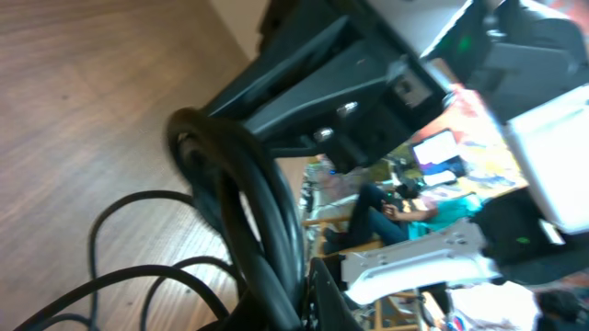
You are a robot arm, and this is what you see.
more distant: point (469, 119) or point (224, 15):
Point (469, 119).
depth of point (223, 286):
45.3 cm.
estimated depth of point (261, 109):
10.6 cm.
